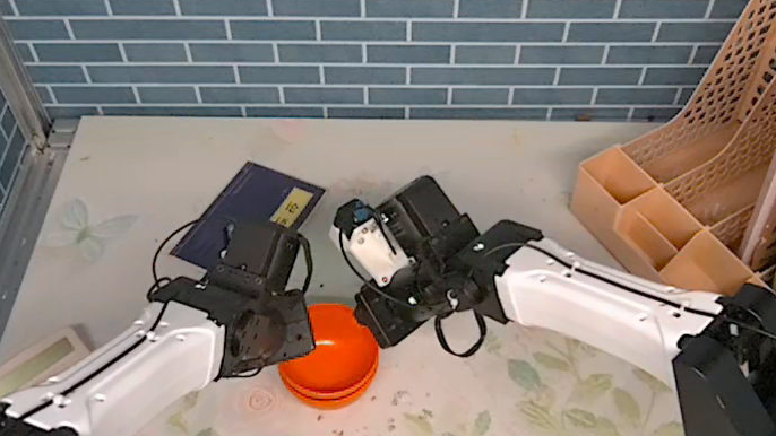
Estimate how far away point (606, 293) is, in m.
0.620
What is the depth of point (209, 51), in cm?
117.2
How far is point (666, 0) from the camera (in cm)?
110.7
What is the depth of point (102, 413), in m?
0.506
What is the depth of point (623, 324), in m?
0.595
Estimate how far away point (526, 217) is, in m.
1.140
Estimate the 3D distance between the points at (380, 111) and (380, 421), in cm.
51.2
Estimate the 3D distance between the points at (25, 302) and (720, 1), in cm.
98.0
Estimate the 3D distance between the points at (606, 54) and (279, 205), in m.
0.506
